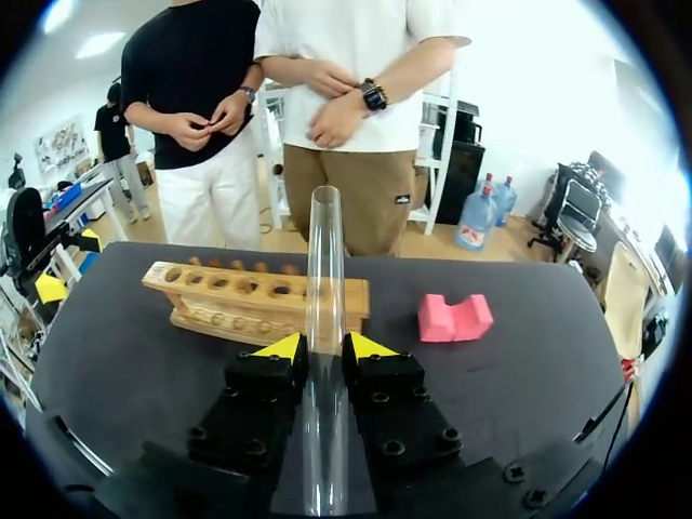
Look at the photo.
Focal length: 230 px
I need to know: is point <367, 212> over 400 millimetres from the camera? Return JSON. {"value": true}
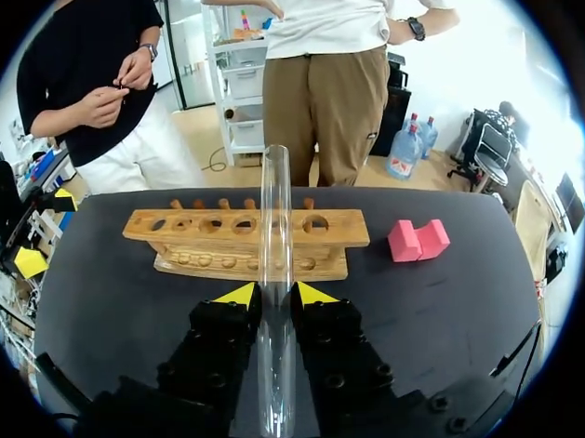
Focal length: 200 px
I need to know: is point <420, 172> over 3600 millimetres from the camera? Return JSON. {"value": false}
